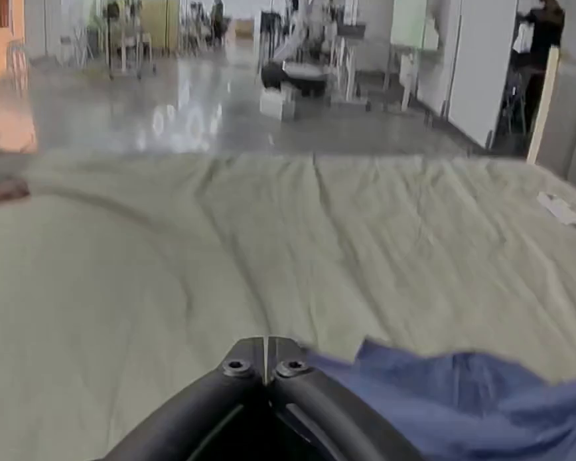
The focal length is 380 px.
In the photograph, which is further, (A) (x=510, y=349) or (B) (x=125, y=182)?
(B) (x=125, y=182)

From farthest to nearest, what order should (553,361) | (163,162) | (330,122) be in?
(330,122) > (163,162) > (553,361)

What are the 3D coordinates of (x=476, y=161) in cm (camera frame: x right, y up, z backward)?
(56.4, 18.9, -103.0)

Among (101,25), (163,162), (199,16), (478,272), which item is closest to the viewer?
(478,272)

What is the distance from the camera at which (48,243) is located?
0.531 m

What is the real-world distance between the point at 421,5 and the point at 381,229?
3.601 meters

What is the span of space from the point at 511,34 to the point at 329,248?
251.3 cm

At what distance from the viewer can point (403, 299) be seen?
503 millimetres

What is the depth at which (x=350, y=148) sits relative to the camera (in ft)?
8.518

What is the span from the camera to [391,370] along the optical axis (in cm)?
39.7

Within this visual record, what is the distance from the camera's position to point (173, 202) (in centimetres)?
69.1

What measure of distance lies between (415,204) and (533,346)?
40.4 centimetres

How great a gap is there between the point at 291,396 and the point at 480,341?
44.2 cm

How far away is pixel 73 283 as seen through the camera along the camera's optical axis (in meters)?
0.463

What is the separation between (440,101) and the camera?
3.442m

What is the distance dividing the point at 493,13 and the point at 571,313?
108.89 inches

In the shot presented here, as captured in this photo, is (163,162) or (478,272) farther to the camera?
(163,162)

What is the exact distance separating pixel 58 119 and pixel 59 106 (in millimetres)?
536

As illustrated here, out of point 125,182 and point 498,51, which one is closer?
point 125,182

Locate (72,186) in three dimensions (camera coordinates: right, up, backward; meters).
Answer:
(-0.456, 0.081, -0.710)

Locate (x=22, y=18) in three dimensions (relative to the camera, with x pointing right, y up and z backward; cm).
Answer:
(-478.4, 367.0, -490.5)

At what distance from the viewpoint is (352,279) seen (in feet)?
1.753

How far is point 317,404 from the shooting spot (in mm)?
80
